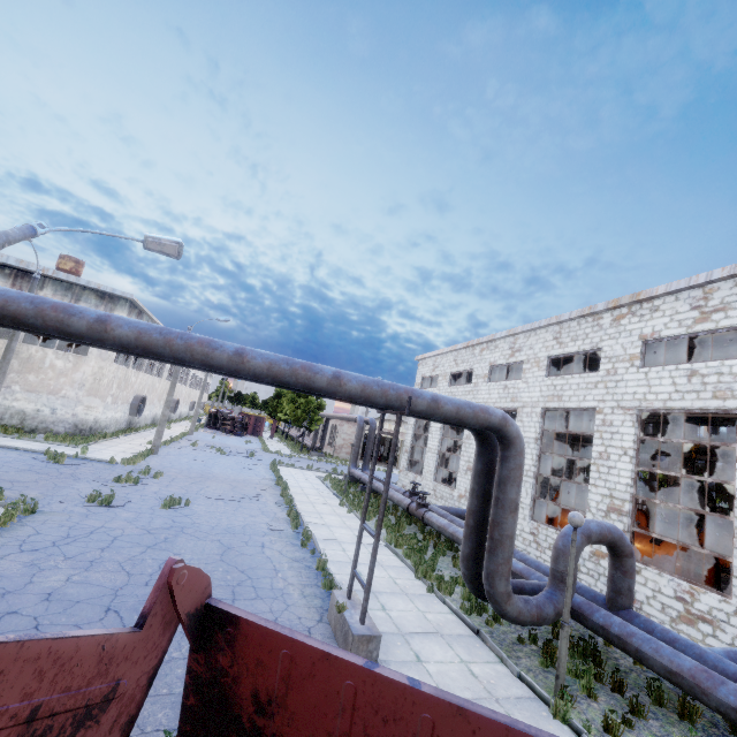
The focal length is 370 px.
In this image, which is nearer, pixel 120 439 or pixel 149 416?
pixel 120 439

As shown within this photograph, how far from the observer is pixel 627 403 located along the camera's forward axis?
13.6 m

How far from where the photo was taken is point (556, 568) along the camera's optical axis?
873cm

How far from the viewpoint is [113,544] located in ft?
32.6

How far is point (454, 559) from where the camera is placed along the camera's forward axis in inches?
537

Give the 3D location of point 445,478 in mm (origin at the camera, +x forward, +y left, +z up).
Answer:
(30484, -6335, -9098)

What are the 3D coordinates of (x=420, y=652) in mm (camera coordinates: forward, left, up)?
(7734, -1100, -5958)

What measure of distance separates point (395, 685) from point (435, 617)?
8522mm

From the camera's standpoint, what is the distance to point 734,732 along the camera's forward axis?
23.2 feet

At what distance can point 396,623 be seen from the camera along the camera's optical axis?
8719mm

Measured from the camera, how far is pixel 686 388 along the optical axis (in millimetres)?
11875

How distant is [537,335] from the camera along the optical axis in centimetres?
1892

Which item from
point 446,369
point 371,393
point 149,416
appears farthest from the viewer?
point 149,416

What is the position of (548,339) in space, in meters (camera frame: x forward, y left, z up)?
(18.11, -8.86, 1.44)

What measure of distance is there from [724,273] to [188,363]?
50.2 feet

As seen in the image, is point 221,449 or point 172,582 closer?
point 172,582

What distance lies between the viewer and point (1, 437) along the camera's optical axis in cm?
2053

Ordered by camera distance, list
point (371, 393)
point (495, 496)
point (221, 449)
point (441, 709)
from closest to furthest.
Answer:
point (441, 709) < point (371, 393) < point (495, 496) < point (221, 449)

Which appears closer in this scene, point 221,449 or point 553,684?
point 553,684

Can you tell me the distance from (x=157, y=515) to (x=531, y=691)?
12.1 meters

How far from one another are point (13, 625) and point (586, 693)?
10.6 m

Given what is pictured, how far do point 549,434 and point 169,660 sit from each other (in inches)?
1408

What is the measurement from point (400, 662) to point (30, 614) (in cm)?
676
